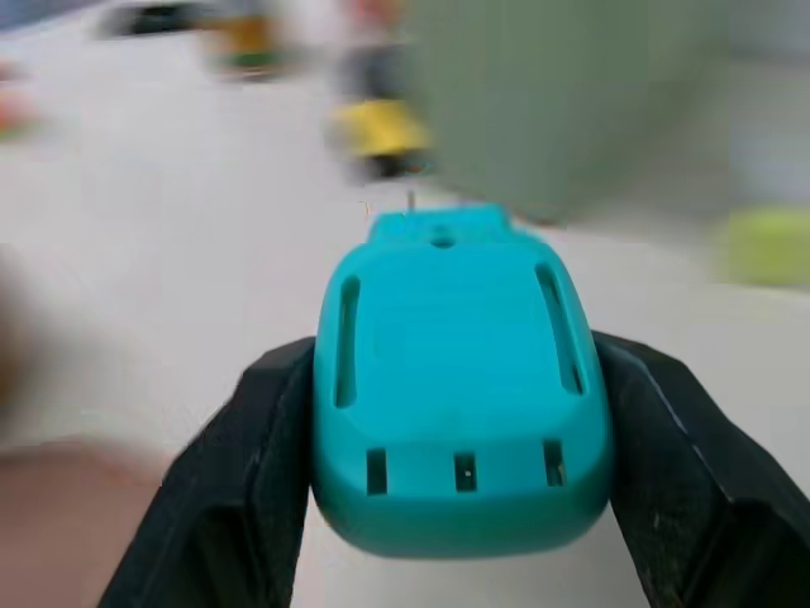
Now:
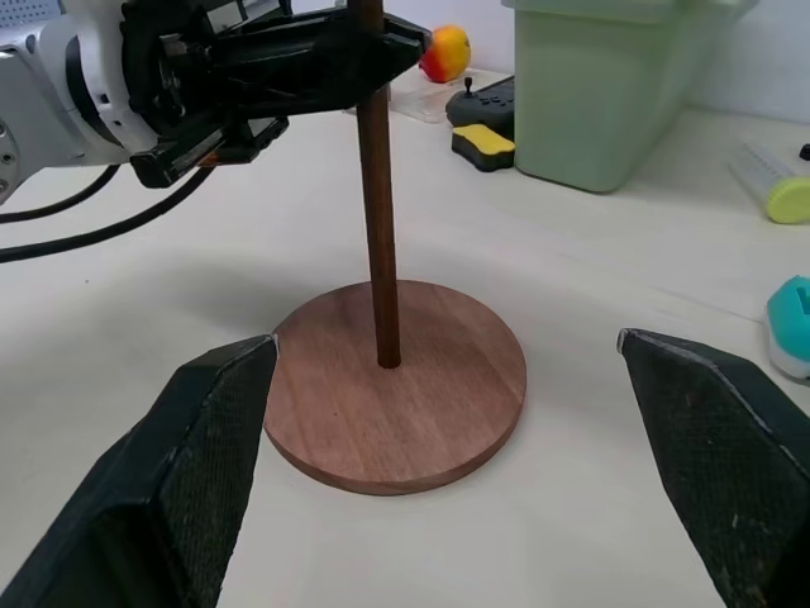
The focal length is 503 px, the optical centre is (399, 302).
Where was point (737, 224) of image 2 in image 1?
[718, 309]
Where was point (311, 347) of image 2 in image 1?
out of view
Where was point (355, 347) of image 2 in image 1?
out of view
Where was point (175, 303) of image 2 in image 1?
out of view
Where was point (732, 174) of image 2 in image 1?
[724, 194]
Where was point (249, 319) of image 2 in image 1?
out of view
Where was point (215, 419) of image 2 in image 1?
on the gripper
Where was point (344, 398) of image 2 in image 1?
out of view
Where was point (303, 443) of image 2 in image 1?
out of view
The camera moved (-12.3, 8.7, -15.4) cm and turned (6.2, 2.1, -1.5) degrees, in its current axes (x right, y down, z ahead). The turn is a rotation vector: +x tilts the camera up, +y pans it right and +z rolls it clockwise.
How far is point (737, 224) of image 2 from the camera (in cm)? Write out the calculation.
Same point in image 1: (718, 309)
Lens distortion: small
With the camera's turn undone = (718, 309) rotated by (-6.2, -2.1, 1.5) degrees = (694, 371)
Parallax in y = 371 − 224 = 147 px
Pixels from centre = 371 − 302 = 69 px
Depth = (focal length × move down − pixels from centre × move ahead) ÷ parallax = (503 × 8.7 − 69 × (-15.4)) ÷ 147 = (4376.1 − (-1062.6)) ÷ 147 = 5438.7 ÷ 147 = 37.0 cm
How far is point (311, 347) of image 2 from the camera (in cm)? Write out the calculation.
Same point in image 1: out of view, so can't triangulate
Depth ≈ 25.7 cm
